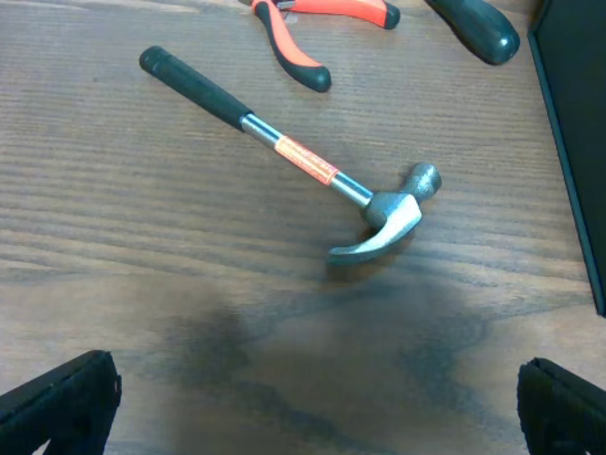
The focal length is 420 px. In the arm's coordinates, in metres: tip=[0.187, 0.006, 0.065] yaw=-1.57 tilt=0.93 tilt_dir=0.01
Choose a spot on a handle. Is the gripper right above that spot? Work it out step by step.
Handle: at (159, 63)
Where the gripper would land: (320, 406)
Gap right in the image: about -0.093 m
Gap up in the image: about 0.178 m
Image right, in the arm's axes = (cos(yaw), sin(yaw)) = (cos(-1.57), sin(-1.57)) = (0.001, -1.000)
Image up, in the arm's axes = (-sin(yaw), cos(yaw)) = (1.000, 0.001)
Move = gap right * image right + gap up * image up = -0.093 * (0.001, -1.000) + 0.178 * (1.000, 0.001) = (0.178, 0.093) m
Goal = tip + move = (0.187, 0.006) + (0.178, 0.093) = (0.365, 0.099) m
Distance to move = sqrt(0.178^2 + 0.093^2) = 0.201 m
Lined up (within 0.02 m)? 0.201 >= 0.02, so no
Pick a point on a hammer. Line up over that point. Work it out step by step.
Hammer: at (390, 209)
Where the gripper would land: (320, 406)
Gap right in the image: about 0.029 m
Gap up in the image: about 0.079 m
Image right, in the arm's axes = (cos(yaw), sin(yaw)) = (cos(-1.57), sin(-1.57)) = (0.001, -1.000)
Image up, in the arm's axes = (-sin(yaw), cos(yaw)) = (1.000, 0.001)
Move = gap right * image right + gap up * image up = 0.029 * (0.001, -1.000) + 0.079 * (1.000, 0.001) = (0.079, -0.029) m
Goal = tip + move = (0.187, 0.006) + (0.079, -0.029) = (0.266, -0.023) m
Distance to move = sqrt(0.079^2 + (-0.029)^2) = 0.084 m
Lined up before the move (within 0.02 m)? 0.084 >= 0.02, so no
